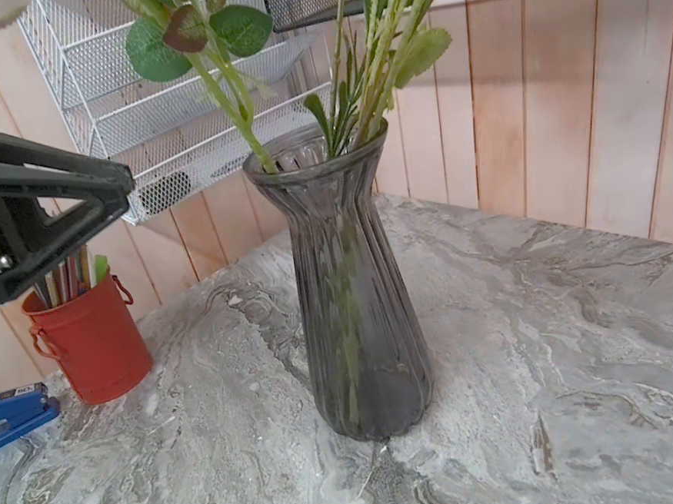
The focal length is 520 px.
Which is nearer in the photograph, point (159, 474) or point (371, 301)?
point (371, 301)

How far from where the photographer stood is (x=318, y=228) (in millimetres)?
332

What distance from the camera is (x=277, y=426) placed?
44.6 centimetres

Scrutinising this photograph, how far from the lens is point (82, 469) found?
1.495ft

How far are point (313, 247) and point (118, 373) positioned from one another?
322 millimetres

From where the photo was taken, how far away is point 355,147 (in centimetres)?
33.8

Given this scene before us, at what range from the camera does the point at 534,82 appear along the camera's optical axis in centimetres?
60.6

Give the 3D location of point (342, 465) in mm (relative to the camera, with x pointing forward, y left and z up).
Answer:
(390, -4, -158)

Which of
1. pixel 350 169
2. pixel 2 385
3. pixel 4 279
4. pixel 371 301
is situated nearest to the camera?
pixel 4 279

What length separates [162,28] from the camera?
25.0cm

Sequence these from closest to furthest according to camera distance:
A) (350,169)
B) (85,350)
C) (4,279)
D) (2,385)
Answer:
(4,279), (350,169), (85,350), (2,385)

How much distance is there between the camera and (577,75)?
566 millimetres

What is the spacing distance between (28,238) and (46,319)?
10.74 inches

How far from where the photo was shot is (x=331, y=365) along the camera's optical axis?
1.232 ft

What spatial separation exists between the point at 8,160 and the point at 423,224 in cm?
53.1

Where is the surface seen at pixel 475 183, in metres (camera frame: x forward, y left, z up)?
(0.710, -0.182, 0.081)

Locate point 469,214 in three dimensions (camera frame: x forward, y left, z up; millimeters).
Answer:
(704, -173, 42)

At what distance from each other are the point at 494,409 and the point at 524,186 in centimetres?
33.0

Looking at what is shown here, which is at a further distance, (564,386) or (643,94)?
(643,94)

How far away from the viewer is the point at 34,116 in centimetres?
63.1

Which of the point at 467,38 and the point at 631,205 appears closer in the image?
the point at 631,205

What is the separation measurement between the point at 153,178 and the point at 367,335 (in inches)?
14.33
